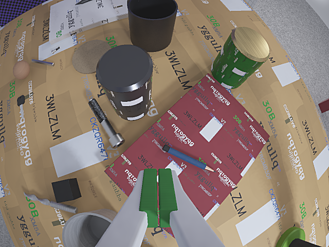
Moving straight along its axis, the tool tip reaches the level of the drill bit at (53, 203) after 11 centimeters.
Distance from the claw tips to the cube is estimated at 20 centimeters.
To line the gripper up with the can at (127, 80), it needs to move 3 centimeters left.
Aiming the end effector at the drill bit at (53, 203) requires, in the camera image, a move down.
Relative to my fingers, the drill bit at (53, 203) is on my left.
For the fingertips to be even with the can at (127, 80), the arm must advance 9 centimeters.
